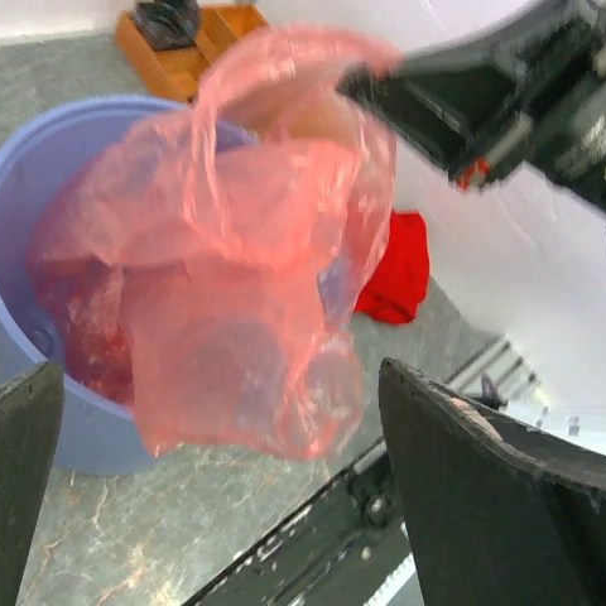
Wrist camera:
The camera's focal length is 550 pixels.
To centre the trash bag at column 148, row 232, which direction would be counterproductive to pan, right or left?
right

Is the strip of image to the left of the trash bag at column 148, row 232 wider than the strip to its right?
no

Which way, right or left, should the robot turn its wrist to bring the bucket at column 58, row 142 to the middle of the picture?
left

